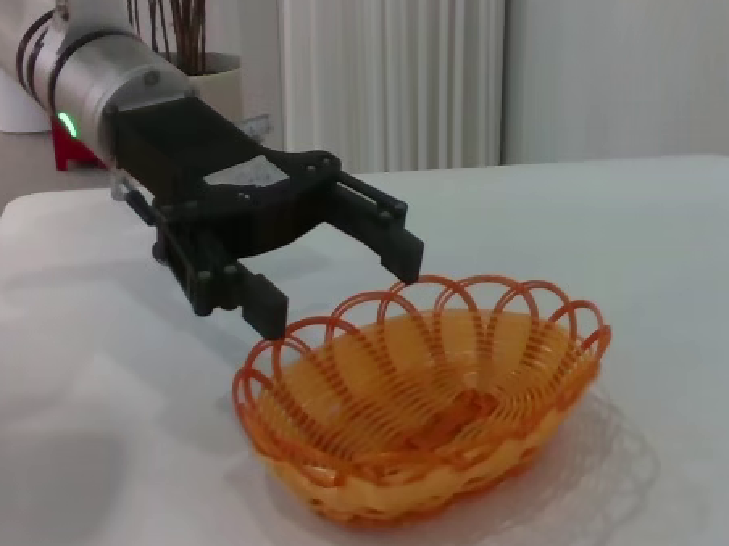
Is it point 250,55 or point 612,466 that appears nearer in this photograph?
point 612,466

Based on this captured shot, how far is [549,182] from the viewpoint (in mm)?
790

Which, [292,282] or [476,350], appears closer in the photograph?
[476,350]

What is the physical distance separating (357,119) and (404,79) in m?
0.121

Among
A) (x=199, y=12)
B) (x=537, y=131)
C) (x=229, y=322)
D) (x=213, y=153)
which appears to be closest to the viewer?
(x=213, y=153)

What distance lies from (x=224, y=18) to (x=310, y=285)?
2285 mm

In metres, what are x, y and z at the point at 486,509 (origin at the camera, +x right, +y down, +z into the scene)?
(0.049, 0.095, 0.393)

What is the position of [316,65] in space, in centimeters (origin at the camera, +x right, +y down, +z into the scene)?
(-9.1, -39.8, 186.3)

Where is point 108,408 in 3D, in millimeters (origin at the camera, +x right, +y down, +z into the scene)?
(-120, 64, 473)

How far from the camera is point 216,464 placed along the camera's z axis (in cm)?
42.6

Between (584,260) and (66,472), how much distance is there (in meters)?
0.354

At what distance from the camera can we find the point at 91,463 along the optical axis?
0.431 m

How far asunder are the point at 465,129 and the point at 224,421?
1580 millimetres

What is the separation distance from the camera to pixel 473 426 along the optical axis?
1.463ft

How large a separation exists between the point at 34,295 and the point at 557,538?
1.173 feet

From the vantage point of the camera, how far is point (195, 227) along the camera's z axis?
1.389ft

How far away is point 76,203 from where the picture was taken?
0.752m

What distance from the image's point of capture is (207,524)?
38.9cm

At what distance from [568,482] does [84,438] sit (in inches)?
8.44

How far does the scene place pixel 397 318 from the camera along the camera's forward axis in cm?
48.7

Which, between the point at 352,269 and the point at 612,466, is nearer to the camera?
the point at 612,466

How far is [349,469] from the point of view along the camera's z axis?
1.174ft

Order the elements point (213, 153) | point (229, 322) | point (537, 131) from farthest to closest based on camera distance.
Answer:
point (537, 131) > point (229, 322) > point (213, 153)
